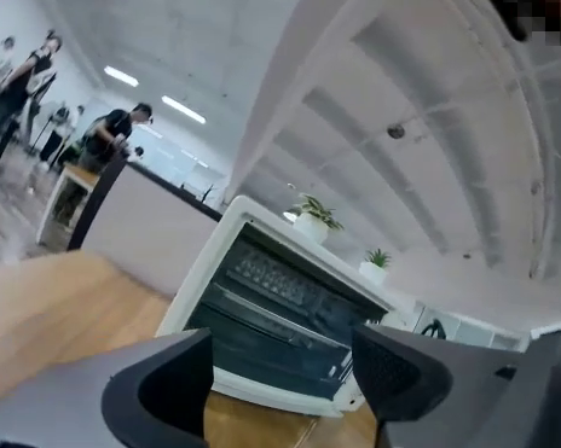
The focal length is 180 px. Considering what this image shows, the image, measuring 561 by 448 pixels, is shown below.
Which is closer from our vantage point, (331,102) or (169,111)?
(331,102)

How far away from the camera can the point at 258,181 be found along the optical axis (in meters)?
5.957

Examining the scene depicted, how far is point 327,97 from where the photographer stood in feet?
8.653

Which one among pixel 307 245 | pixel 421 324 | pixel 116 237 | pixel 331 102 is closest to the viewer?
pixel 307 245

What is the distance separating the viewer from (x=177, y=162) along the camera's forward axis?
13.759 ft

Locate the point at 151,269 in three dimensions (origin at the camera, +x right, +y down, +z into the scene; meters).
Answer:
(-0.323, 0.110, 0.394)

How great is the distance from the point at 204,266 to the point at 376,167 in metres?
3.959

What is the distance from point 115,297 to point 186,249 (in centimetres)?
20.2

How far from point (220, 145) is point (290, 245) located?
16.900 feet

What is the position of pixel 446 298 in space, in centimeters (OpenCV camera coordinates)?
(444.8, 190.8, 360.2)

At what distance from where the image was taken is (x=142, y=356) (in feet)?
0.128

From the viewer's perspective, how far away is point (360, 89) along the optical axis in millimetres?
2227

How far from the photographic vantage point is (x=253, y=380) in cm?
22.5

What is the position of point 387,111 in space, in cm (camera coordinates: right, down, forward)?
(156.9, -170.2, 228.9)

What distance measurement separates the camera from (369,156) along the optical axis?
3.269 m

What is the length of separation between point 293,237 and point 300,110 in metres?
3.558

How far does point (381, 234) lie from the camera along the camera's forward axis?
536.4 centimetres

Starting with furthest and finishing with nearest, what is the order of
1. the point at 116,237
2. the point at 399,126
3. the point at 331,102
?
1. the point at 331,102
2. the point at 399,126
3. the point at 116,237

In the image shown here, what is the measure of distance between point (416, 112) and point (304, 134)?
216.3 centimetres

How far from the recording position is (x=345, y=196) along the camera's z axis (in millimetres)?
4742

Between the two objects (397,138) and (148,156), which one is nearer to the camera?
(397,138)

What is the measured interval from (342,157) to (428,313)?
520.0cm

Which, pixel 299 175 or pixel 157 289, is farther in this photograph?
pixel 299 175
